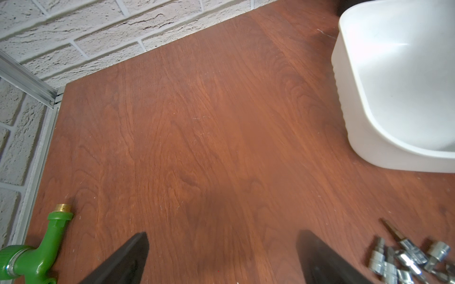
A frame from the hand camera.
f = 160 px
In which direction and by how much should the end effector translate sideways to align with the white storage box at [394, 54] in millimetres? Right: 291 mm.
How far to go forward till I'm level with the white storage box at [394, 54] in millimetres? 246 mm.
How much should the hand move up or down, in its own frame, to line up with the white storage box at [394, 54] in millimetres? Up: 94 mm.
